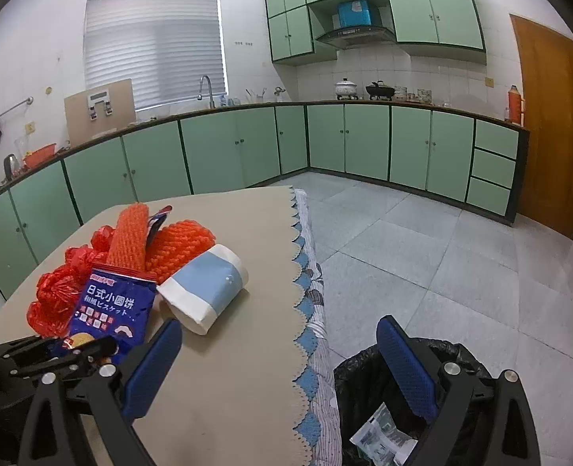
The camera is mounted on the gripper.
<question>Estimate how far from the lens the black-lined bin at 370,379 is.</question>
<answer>approx. 1.2 ft</answer>
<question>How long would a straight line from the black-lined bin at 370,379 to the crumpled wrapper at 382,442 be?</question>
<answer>approx. 0.6 ft</answer>
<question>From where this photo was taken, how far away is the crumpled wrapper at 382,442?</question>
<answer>approx. 1.1 ft</answer>
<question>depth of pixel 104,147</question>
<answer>approx. 3.8 ft</answer>
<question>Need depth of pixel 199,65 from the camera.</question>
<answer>approx. 6.1 ft</answer>
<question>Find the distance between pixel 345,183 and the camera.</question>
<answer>approx. 7.1 ft</answer>
